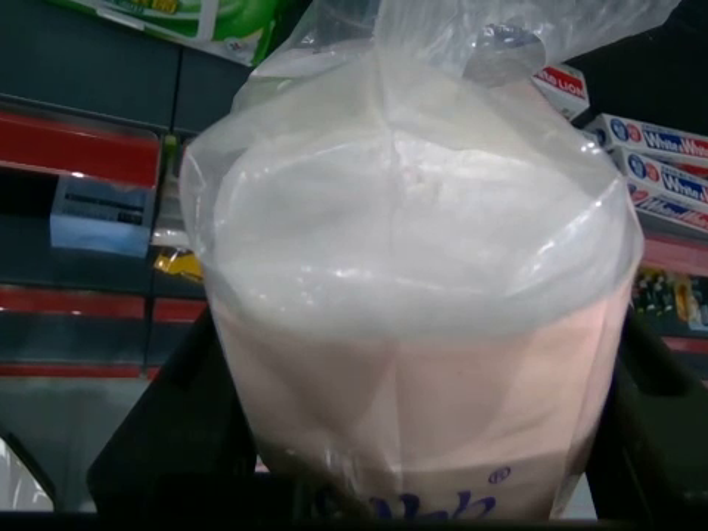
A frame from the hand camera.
Is the point at x=664, y=61 more in the foreground than the point at x=75, y=120? Answer yes or no.
Answer: No.
i need the depth for the point at x=87, y=167
[centimetres]
Answer: 33.3
What depth does the camera see the point at x=42, y=241 at (centimetres)?
Answer: 65.5
For this image, is the point at x=47, y=279 less than 30 centimetres away from the camera? Answer yes or no.
Answer: No.
The point at x=36, y=307 is how far from the camera (centimetres)?
Answer: 66.4
depth from camera for the point at x=15, y=276
[centimetres]
Answer: 63.6
Kindly provide the distance between the point at x=664, y=61 and the point at x=42, y=241. [centimetres]
Answer: 85.2
